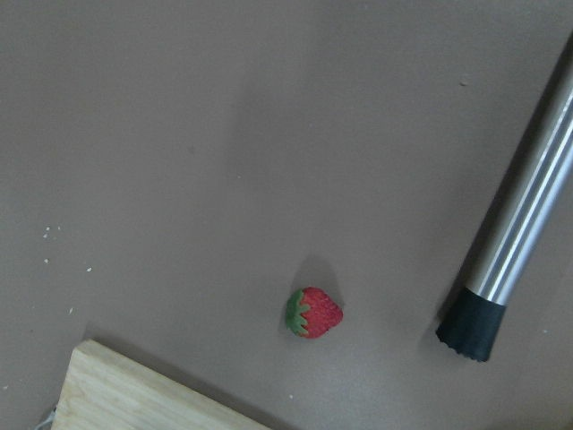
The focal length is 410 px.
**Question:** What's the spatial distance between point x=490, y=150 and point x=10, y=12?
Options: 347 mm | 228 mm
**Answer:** 347 mm

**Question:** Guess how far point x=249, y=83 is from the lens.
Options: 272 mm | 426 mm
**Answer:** 272 mm

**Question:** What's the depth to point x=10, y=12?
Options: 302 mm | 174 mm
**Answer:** 302 mm

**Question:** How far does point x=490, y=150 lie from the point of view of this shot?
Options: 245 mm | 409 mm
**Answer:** 245 mm

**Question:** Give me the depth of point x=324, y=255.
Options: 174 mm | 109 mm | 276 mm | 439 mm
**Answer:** 276 mm

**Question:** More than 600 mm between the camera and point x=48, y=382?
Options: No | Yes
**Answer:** No

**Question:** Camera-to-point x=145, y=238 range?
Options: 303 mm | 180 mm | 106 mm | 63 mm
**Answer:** 303 mm

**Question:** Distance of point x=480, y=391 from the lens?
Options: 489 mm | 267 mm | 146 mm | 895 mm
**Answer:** 267 mm

